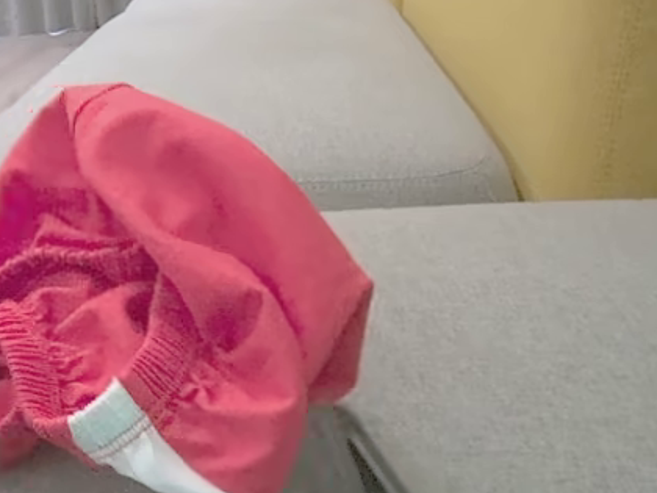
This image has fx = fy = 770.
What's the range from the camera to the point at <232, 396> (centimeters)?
22.9 centimeters
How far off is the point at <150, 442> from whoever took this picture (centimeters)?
22.1 centimeters
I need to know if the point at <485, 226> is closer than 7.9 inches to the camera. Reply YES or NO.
NO
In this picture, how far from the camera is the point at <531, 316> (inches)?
14.4 inches
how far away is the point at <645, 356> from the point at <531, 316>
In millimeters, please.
47 millimeters
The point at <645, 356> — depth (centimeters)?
34.0 centimeters
